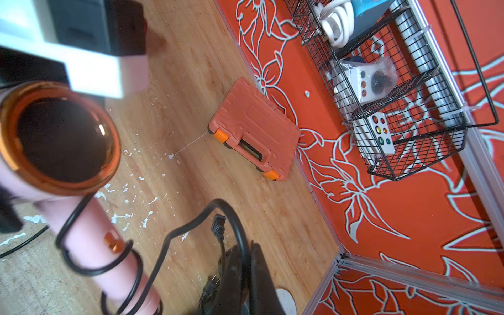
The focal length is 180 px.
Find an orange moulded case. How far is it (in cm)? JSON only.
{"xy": [249, 124], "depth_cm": 49.6}
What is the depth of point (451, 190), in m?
0.398
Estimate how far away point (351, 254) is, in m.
0.662
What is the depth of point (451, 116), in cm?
34.4
